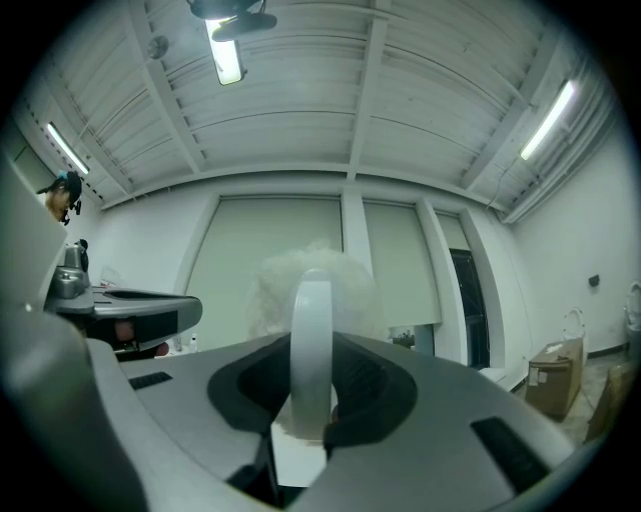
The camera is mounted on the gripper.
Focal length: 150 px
point (427, 259) distance from lens ... 4.7 ft.
point (391, 214) distance from lens ... 5.4 ft.
point (203, 188) distance from lens ... 5.2 ft.
point (343, 174) distance from lens ... 5.4 ft.
point (362, 184) distance from lens ... 5.2 ft.
point (297, 137) distance from lens ... 4.3 ft.
measured distance point (427, 259) to point (343, 174) ... 4.4 ft.
